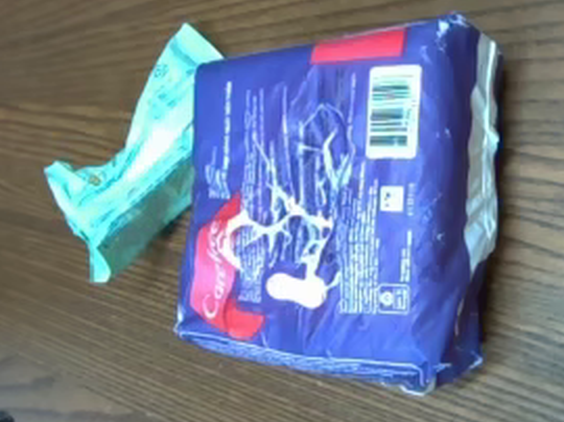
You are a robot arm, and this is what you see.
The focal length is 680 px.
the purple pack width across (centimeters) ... 12.2
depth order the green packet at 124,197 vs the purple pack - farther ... green packet
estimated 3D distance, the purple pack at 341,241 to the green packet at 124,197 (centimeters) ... 14.6
